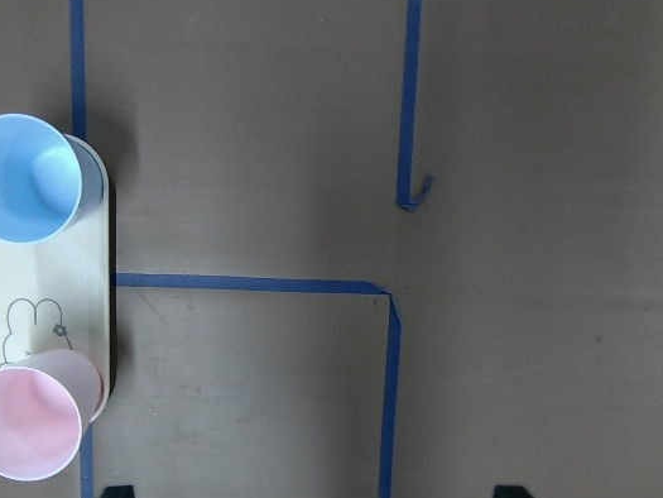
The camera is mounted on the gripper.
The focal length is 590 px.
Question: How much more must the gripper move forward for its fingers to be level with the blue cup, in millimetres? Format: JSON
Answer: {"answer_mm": 276}

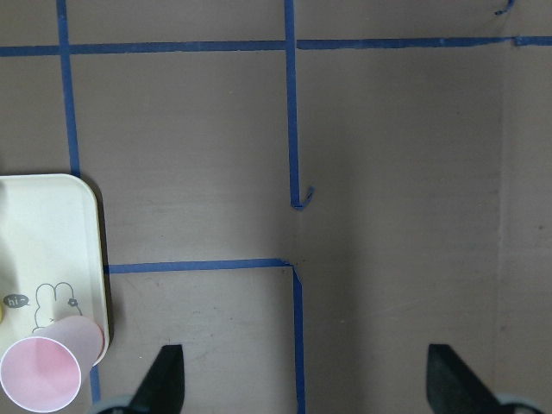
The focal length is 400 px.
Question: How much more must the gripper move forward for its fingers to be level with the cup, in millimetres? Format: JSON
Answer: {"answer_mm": 254}

